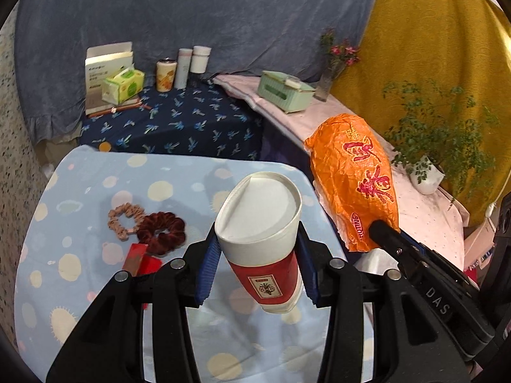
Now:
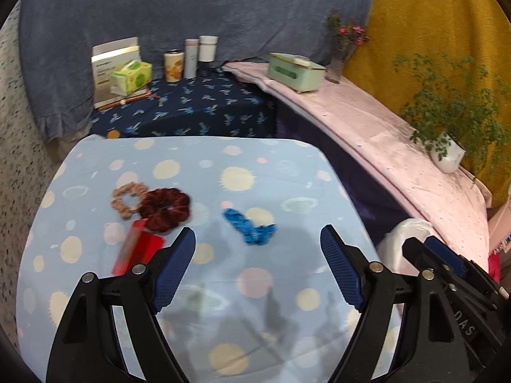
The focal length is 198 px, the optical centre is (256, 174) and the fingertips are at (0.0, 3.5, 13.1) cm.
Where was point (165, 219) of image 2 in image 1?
[163, 244]
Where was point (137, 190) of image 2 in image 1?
[132, 211]
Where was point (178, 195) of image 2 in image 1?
[174, 220]
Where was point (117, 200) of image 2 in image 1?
[114, 220]
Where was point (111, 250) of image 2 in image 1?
[111, 270]
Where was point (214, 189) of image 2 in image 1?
[206, 213]
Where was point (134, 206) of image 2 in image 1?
[131, 228]
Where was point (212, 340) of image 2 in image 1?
[209, 351]
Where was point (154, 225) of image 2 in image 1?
[153, 249]
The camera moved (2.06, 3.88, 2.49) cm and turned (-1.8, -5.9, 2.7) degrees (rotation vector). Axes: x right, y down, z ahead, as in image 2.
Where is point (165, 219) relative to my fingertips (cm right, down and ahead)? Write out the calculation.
In image 1: (163, 244)
Lens distortion: too large to triangulate
Depth by eye ≈ 25.3 cm
Right of the camera ≈ -12.9 cm
Down from the camera ≈ 6.4 cm
Offset = (right, down, depth) − fingertips = (-12.9, 6.4, 25.3) − (0.0, 3.5, 13.1) = (-12.9, 2.9, 12.2) cm
Is that point where the fingertips would close? no
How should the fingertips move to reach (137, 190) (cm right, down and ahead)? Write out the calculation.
In image 1: (132, 211)
Lens distortion: too large to triangulate
Depth by eye ≈ 28.4 cm
Right of the camera ≈ -19.8 cm
Down from the camera ≈ 2.6 cm
Offset = (right, down, depth) − fingertips = (-19.8, 2.6, 28.4) − (0.0, 3.5, 13.1) = (-19.8, -0.9, 15.3) cm
Is that point where the fingertips would close? no
